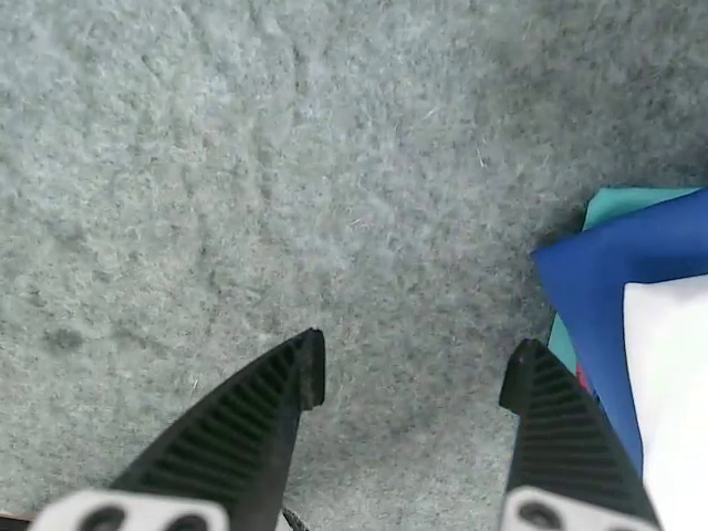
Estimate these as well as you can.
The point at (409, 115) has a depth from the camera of nineteen centimetres.
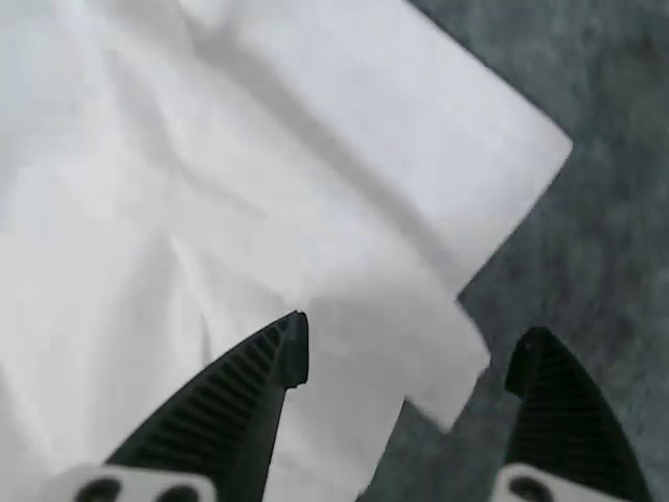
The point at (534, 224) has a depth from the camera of fifteen centimetres.
